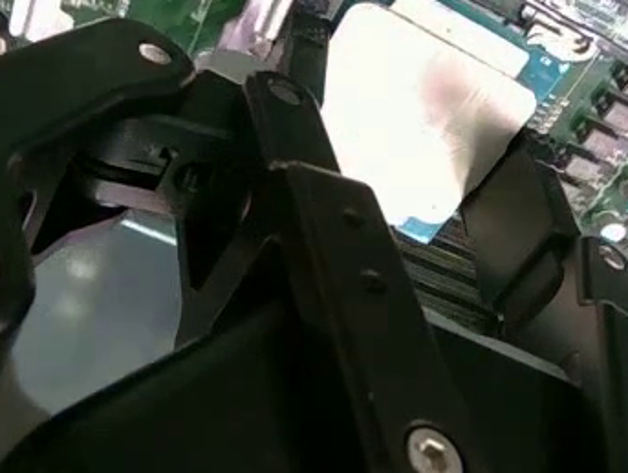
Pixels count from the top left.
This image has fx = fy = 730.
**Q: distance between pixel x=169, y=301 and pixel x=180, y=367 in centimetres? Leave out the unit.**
17.0

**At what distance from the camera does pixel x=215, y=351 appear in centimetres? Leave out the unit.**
7.2

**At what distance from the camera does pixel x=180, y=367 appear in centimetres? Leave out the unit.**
6.9

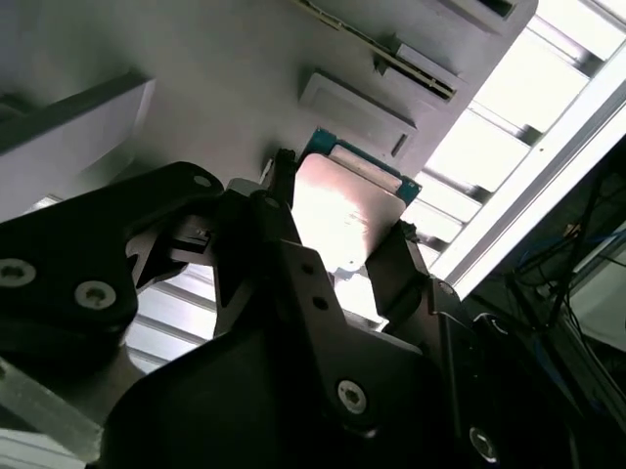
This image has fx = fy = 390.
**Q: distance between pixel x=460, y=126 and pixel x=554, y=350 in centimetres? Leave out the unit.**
92.8

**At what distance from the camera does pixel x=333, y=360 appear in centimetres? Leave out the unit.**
6.6

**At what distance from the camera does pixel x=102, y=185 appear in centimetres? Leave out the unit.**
22.5

